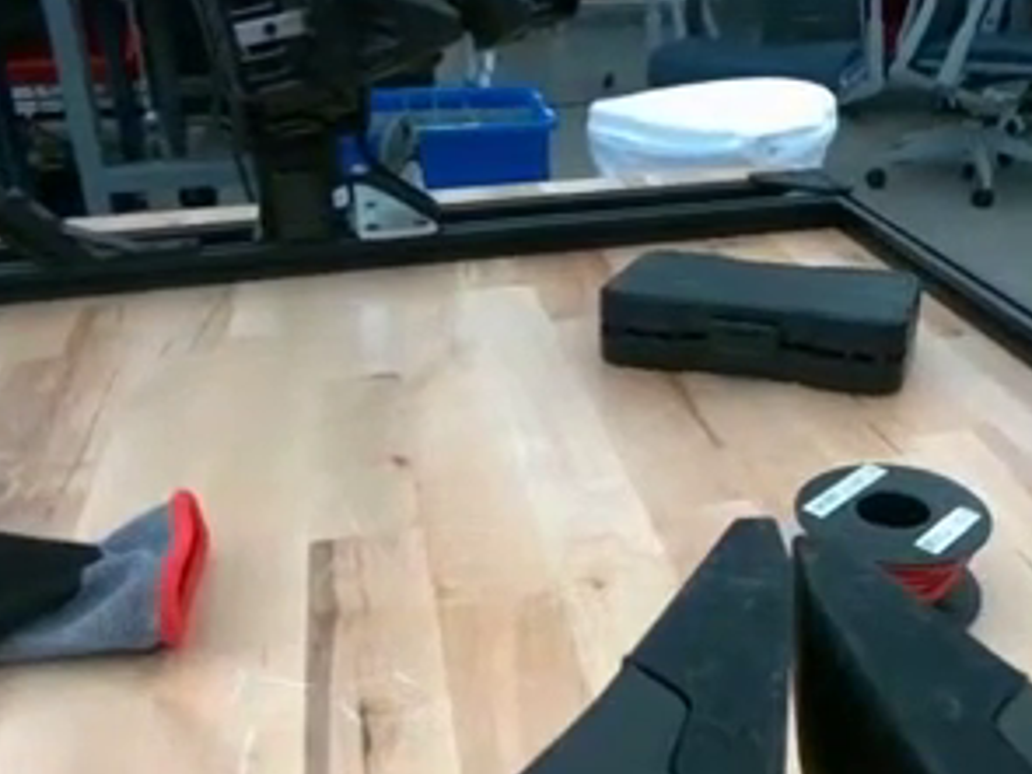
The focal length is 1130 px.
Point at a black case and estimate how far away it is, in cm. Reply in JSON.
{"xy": [806, 323], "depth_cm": 55.6}
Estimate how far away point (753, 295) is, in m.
0.577
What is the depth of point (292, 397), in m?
0.556
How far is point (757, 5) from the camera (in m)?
3.062
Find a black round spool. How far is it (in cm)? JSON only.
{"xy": [900, 513], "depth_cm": 40.3}
